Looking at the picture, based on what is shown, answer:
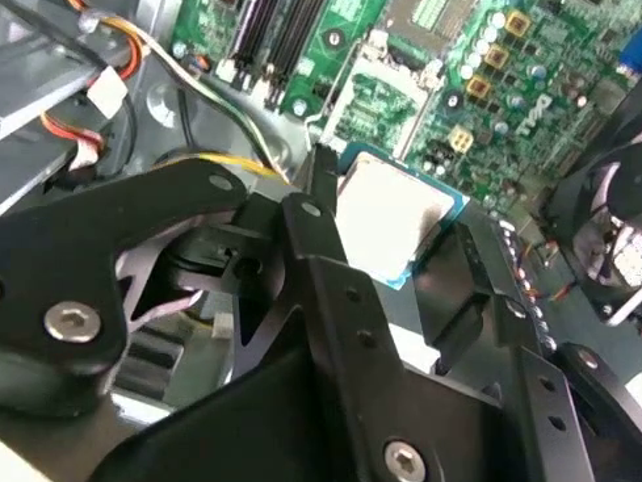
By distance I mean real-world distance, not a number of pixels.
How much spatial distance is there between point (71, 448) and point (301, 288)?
0.137 ft

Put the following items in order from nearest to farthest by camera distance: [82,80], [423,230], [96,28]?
1. [423,230]
2. [82,80]
3. [96,28]

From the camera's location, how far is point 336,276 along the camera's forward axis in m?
0.092

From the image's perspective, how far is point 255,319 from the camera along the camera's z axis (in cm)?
11.2

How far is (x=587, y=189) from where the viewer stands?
24.7 cm

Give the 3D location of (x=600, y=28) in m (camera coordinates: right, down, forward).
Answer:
(0.148, -0.113, 0.267)

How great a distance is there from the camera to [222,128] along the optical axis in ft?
1.057

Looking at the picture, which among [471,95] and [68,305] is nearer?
[68,305]

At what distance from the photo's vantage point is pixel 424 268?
15.7cm

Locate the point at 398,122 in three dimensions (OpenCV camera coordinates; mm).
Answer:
(45, -69, 303)

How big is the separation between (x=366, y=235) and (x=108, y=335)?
0.096 meters

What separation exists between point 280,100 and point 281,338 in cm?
22.8

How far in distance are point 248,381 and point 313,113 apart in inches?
9.79

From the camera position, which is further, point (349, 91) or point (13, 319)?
point (349, 91)

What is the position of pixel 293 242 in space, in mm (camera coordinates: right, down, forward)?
(-5, 0, 100)

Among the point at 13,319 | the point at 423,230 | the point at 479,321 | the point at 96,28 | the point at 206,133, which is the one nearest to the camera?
the point at 13,319

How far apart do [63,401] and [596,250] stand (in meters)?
0.219

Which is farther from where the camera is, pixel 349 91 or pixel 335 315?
pixel 349 91

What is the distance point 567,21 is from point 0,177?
0.284m

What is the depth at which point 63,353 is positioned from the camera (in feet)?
0.208

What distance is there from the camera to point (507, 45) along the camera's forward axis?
27.4 cm

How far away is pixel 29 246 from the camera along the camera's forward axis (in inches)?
2.96

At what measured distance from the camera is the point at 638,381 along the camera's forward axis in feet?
0.633
